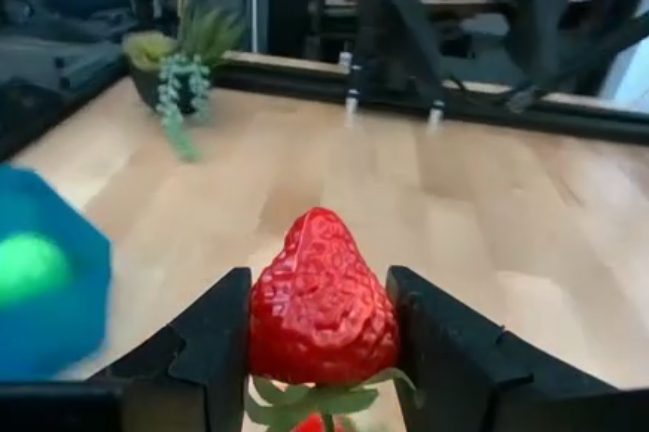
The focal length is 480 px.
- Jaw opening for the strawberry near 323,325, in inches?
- 1.0 in
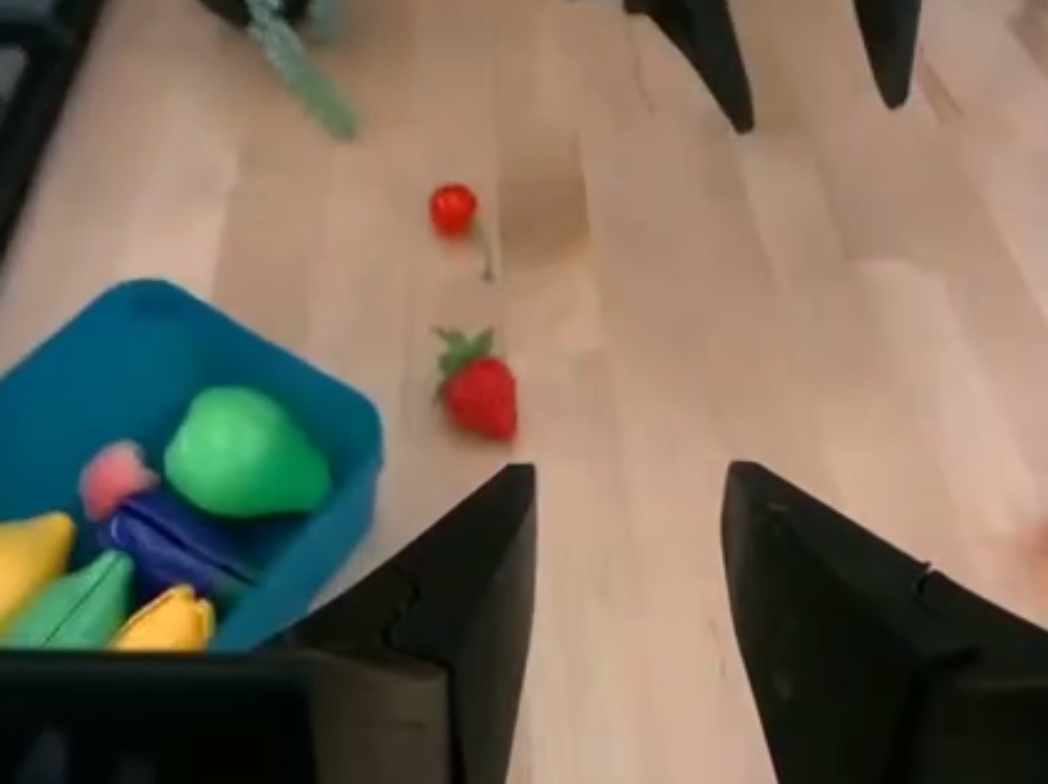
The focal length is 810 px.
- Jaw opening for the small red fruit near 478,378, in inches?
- 1.2 in
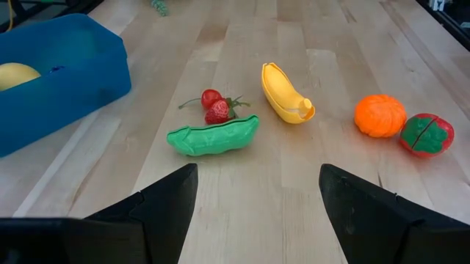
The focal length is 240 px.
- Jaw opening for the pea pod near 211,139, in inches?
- 1.1 in
